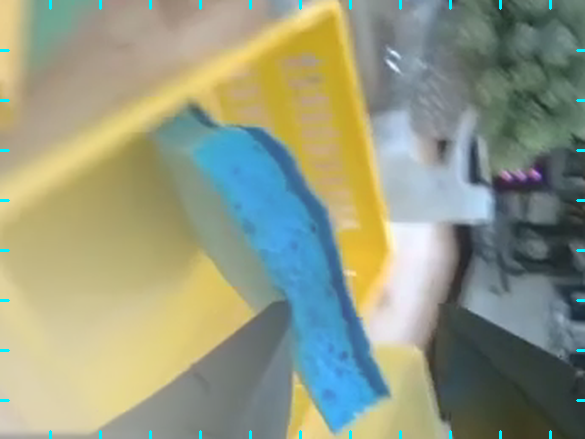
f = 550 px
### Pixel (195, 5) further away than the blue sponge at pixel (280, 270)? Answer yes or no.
Yes

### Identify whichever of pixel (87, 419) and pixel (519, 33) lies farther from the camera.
Pixel (519, 33) is more distant.

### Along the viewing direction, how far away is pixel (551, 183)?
Looks like 4.819 m.

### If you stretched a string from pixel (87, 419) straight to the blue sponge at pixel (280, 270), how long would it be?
Somewhere around 0.048 m.

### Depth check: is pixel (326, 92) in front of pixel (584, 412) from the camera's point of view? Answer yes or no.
No

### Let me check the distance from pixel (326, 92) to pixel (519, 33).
I'd say 0.170 m.

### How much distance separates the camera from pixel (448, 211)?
It's 0.273 m away.

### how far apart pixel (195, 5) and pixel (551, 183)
About 5.168 m apart.

